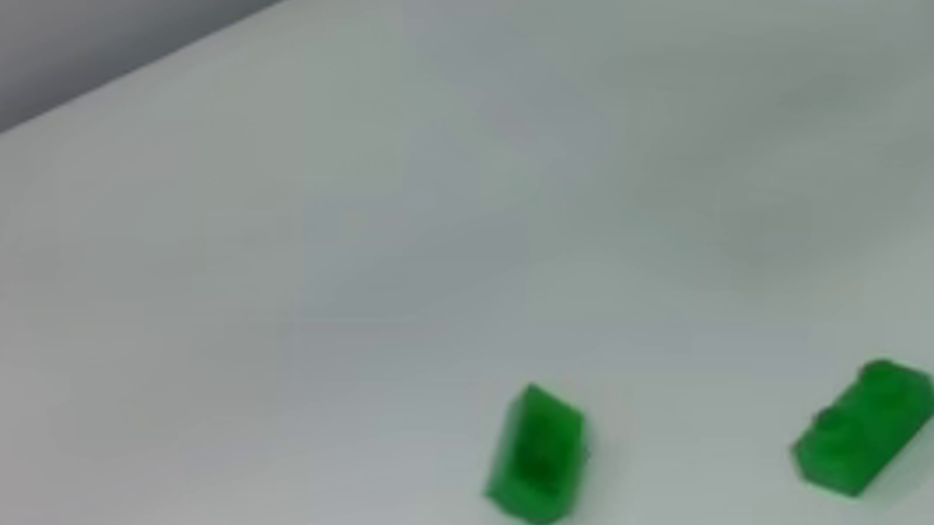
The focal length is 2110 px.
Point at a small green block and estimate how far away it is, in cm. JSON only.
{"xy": [872, 425], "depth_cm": 45.2}
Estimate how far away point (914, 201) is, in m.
0.53
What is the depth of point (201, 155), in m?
0.70
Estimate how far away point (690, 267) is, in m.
0.54
